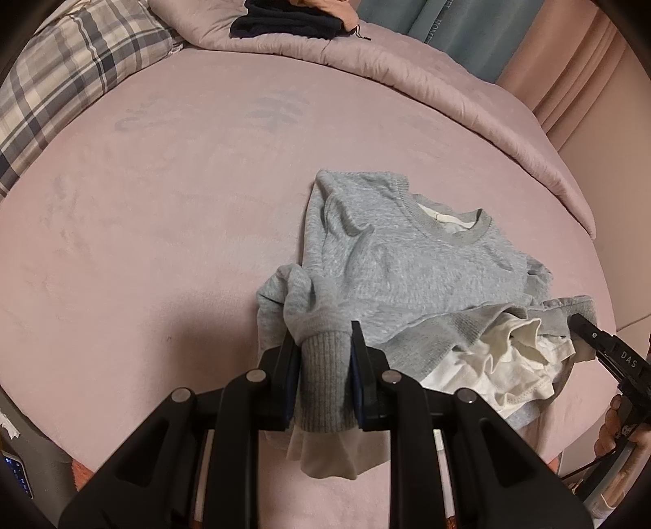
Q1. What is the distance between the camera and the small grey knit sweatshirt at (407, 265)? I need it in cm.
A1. Around 21.2 cm

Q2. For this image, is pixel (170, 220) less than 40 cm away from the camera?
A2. Yep

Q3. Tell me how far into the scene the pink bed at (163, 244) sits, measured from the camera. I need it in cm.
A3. Around 17.9 cm

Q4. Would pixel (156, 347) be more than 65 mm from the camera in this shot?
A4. Yep

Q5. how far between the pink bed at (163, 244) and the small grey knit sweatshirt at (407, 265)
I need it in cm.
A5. Around 21.3 cm

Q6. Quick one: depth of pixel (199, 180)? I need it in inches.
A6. Around 8.6 in

